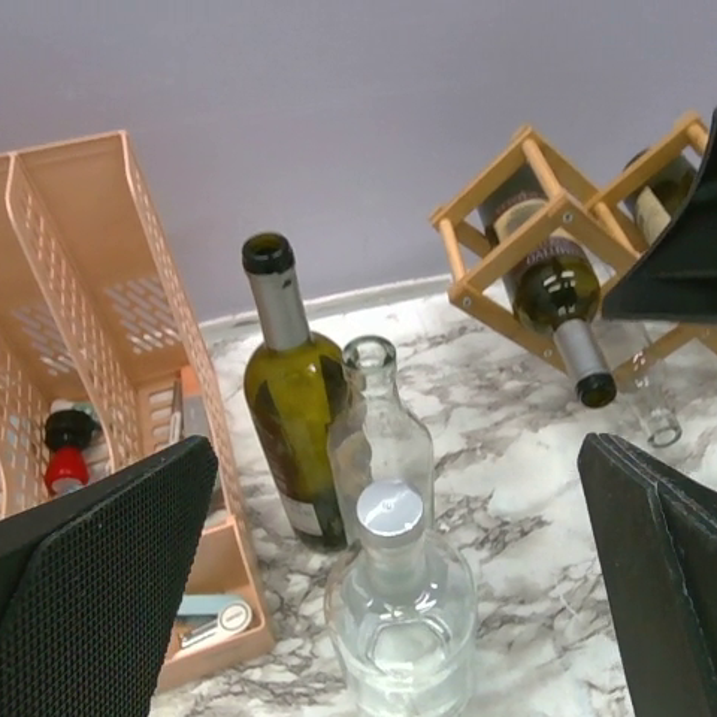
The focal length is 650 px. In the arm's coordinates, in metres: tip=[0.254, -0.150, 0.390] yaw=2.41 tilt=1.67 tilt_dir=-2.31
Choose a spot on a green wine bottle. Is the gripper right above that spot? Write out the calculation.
Green wine bottle: at (551, 283)
Spot straight below the gripper: below the picture
Offset right in the picture ≈ 0.107 m
Offset up in the picture ≈ 0.323 m
Picture right, in the arm's axes = (cos(yaw), sin(yaw)) = (cos(2.41), sin(2.41)) = (-0.744, 0.668)
Picture up, in the arm's axes = (-sin(yaw), cos(yaw)) = (-0.668, -0.744)
Move = offset right × picture right + offset up × picture up = 0.107 × (-0.744, 0.668) + 0.323 × (-0.668, -0.744) = (-0.295, -0.169) m
Target = tip + move = (0.254, -0.150) + (-0.295, -0.169) = (-0.041, -0.319) m
Distance to move = √((-0.295)² + (-0.169)²) = 0.340 m
Lined up (within 0.02 m)? 0.340 ≥ 0.02, so no
